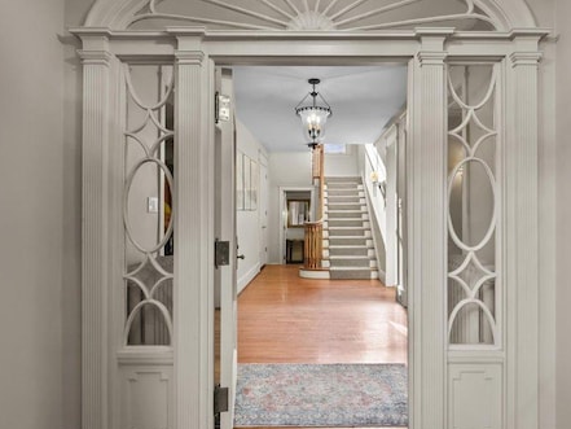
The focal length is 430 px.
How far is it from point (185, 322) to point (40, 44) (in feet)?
4.60

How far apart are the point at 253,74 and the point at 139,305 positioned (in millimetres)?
3100

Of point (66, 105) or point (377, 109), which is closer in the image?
point (66, 105)

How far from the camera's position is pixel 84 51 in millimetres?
2132

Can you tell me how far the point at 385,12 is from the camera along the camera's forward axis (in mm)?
2128

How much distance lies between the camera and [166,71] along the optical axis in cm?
220

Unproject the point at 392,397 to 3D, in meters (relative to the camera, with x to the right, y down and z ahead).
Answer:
(0.72, 1.22, 2.82)

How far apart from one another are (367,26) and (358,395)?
7.46ft

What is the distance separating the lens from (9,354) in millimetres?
1824

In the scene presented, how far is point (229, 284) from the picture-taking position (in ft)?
7.54

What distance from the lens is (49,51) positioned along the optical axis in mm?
2097

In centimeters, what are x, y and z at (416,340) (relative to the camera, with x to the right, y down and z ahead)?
(63, 60, 201)

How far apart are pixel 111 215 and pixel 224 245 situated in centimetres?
55

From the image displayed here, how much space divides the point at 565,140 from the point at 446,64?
0.66 m

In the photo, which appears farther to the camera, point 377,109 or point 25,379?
point 377,109

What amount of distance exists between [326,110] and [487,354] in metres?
3.86

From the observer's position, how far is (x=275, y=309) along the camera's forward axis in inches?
220

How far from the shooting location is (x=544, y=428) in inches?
76.8

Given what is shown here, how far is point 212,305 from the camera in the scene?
213cm

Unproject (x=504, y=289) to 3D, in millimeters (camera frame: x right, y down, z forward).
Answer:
(1056, 363, 1986)
